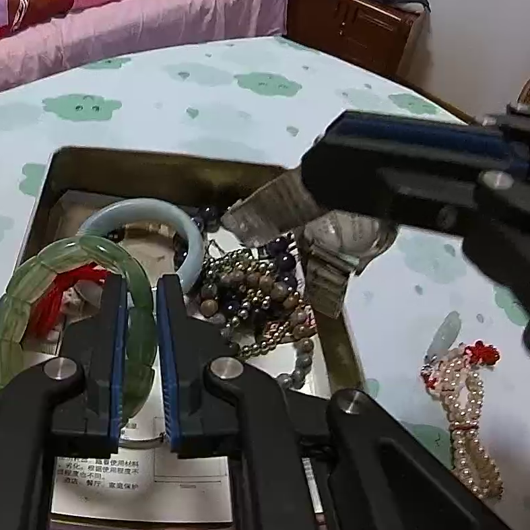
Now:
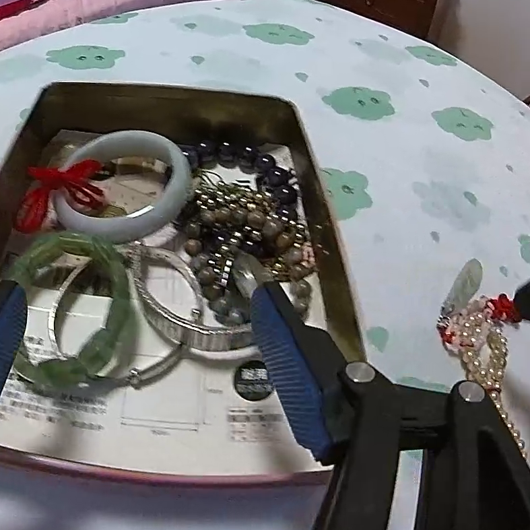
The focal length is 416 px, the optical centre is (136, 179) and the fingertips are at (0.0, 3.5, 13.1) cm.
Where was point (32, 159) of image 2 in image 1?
[43, 222]
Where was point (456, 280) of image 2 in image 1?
[438, 330]
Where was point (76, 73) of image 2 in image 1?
[75, 126]
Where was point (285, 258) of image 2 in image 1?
[290, 319]
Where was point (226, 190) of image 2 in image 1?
[234, 257]
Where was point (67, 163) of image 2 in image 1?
[81, 229]
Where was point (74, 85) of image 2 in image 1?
[84, 149]
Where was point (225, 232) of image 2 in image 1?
[238, 295]
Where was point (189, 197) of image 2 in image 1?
[202, 265]
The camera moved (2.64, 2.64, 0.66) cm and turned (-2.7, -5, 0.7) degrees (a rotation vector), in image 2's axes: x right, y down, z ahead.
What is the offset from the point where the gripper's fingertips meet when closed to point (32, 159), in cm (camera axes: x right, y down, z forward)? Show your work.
In image 1: (43, 222)
Lens distortion: small
Without the rotation = (43, 222) rotated by (2.7, 5, -0.7) degrees = (81, 203)
Parallax in x = 81 - 32 = 49 px
Pixels from centre = 81 - 136 = -55 px
Depth = (focal length × move right - pixels from centre × move ahead) / parallax = (416 × 2.64 - (-55) × 0.66) / 49 = (1098.24 - (-36.3)) / 49 = 1134.54 / 49 = 23.2 cm
Right of the camera ≈ -6.0 cm
Down from the camera ≈ -1.1 cm
From the fingertips = (right, down, depth) - fingertips = (-6.0, -1.1, 23.2) - (0.0, 3.5, 13.1) = (-6.0, -4.6, 10.1) cm
Is that point where the fingertips would close? no
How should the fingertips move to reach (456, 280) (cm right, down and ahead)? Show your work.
In image 1: (438, 330)
Lens distortion: too large to triangulate
Depth ≈ 17.2 cm
Right of the camera ≈ 17.5 cm
Down from the camera ≈ 5.5 cm
From the fingertips = (right, down, depth) - fingertips = (17.5, 5.5, 17.2) - (0.0, 3.5, 13.1) = (17.5, 2.0, 4.1) cm
Is that point where the fingertips would close? no
